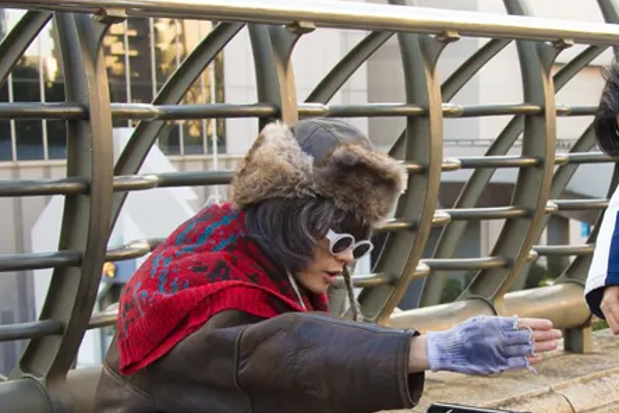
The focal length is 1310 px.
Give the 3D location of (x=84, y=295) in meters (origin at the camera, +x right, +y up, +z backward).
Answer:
(-0.60, -0.24, -3.56)

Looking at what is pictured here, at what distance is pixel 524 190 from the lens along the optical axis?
202 inches

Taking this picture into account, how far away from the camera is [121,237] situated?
15.0 m

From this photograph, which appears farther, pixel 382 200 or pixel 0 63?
pixel 0 63

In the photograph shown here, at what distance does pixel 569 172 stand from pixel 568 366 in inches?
36.0

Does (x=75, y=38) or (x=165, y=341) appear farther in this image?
(x=75, y=38)

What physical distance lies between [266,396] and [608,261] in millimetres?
1096

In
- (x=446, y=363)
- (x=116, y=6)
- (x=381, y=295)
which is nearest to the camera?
(x=446, y=363)

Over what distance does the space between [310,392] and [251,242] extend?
0.42 meters

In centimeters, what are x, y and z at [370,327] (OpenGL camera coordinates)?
(13, -25, -272)

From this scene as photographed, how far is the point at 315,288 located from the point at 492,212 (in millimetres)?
2043

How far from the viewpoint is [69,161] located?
3.55 meters

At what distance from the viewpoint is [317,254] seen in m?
2.93

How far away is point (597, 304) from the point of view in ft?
11.3

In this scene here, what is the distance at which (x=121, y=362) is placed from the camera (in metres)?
2.94

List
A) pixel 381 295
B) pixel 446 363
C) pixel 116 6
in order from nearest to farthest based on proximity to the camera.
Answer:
pixel 446 363, pixel 116 6, pixel 381 295

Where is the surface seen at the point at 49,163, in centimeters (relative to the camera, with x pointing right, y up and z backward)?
(-468, 75, -2442)

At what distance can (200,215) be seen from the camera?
3.04m

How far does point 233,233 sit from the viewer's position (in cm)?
297

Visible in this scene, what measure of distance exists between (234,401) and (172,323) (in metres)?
0.22

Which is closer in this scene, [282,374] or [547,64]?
[282,374]

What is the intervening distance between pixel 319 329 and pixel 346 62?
81.0 inches

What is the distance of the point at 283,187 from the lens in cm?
288
